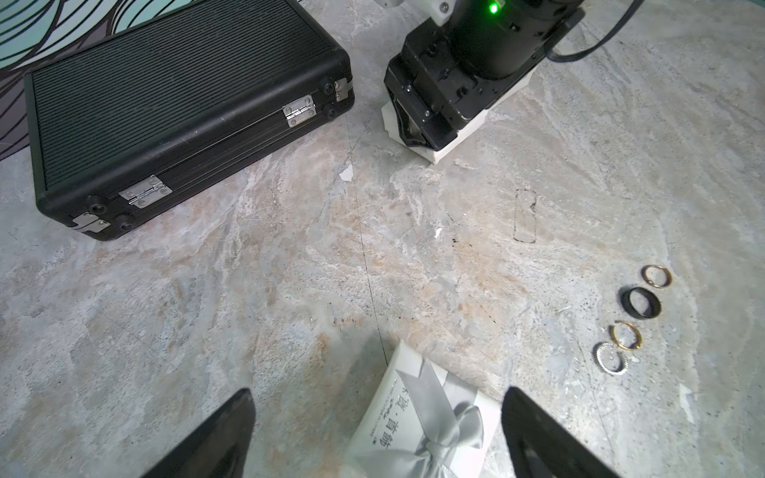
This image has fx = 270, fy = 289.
horizontal and vertical end effector correction for the grey ribbon bow = Right 1.7 in and down 2.7 in.
the black case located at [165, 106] side relative to gripper (left/right) = Left.
approach-axis distance from the gripper tips to the grey ribbon bow = 1.1 in.
